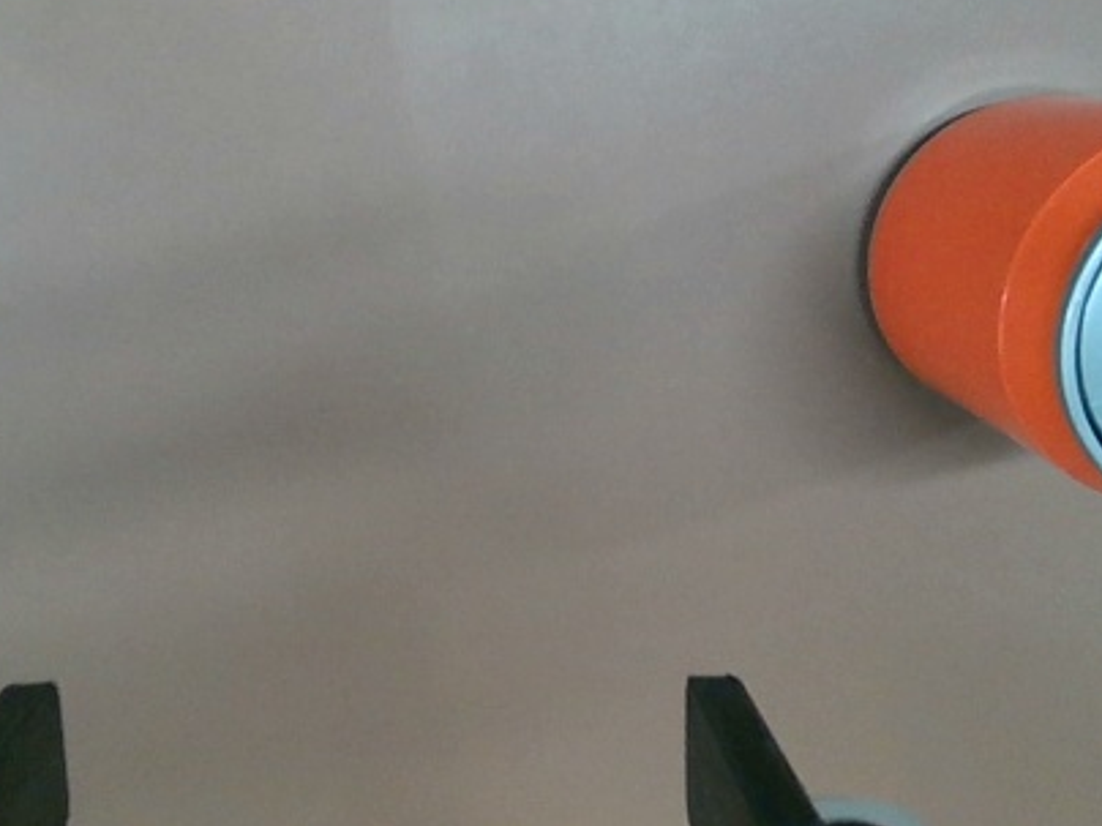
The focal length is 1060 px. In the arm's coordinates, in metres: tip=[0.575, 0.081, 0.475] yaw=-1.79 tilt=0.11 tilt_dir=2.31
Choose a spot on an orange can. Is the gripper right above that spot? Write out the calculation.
Orange can: at (1089, 265)
Going straight down, the gripper lands at: (470, 245)
Gap right in the picture ≈ 0.253 m
Gap up in the picture ≈ 0.022 m
Picture right, in the arm's axes = (cos(yaw), sin(yaw)) = (cos(-1.79), sin(-1.79)) = (-0.217, -0.976)
Picture up, in the arm's axes = (-sin(yaw), cos(yaw)) = (0.976, -0.217)
Move = gap right * picture right + gap up * picture up = 0.253 * (-0.217, -0.976) + 0.022 * (0.976, -0.217) = (-0.033, -0.252) m
Target = tip + move = (0.575, 0.081) + (-0.033, -0.252) = (0.542, -0.171) m
Length of the move = sqrt((-0.033)^2 + (-0.252)^2) = 0.254 m
Lined up (within 0.02 m)? 0.254 >= 0.02, so no
